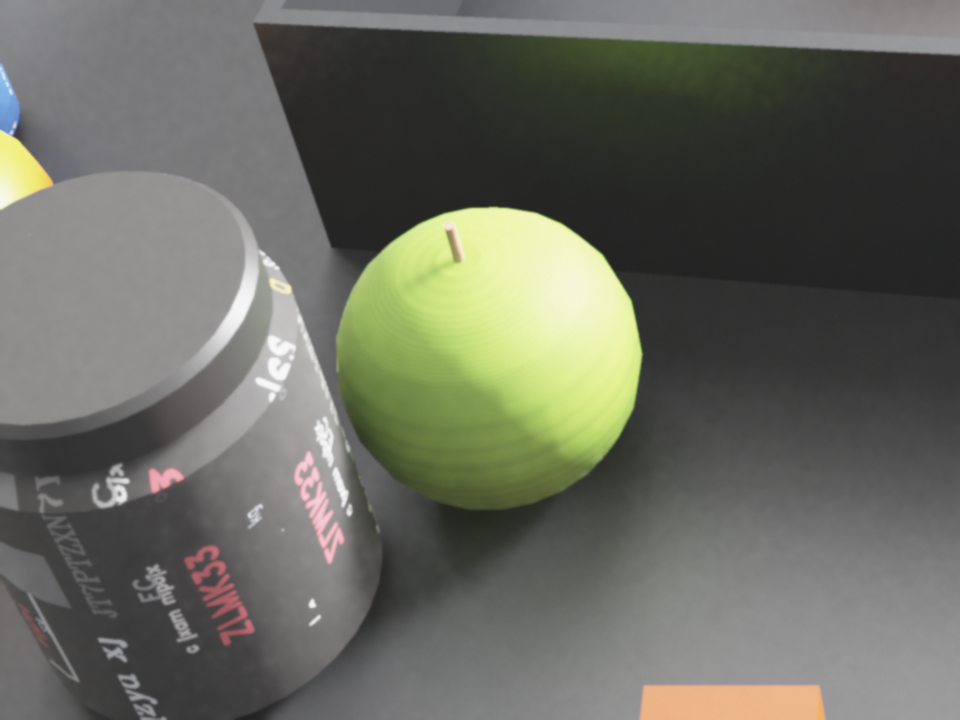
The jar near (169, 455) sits 446 millimeters from the camera.
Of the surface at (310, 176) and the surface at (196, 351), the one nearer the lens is the surface at (196, 351).
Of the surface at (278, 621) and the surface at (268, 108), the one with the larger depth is the surface at (268, 108).
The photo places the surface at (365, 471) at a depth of 546 millimeters.
